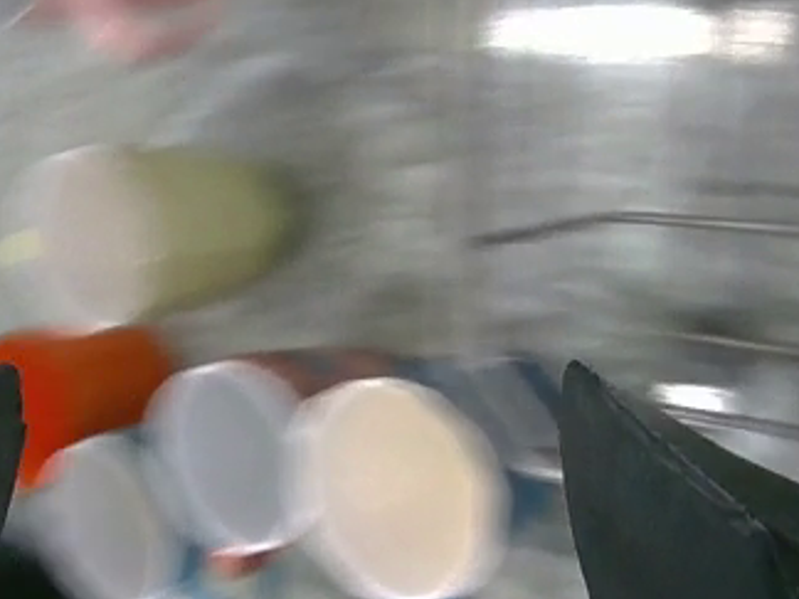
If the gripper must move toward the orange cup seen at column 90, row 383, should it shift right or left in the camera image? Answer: Left
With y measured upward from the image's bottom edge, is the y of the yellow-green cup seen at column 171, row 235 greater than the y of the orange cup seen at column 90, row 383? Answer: Yes
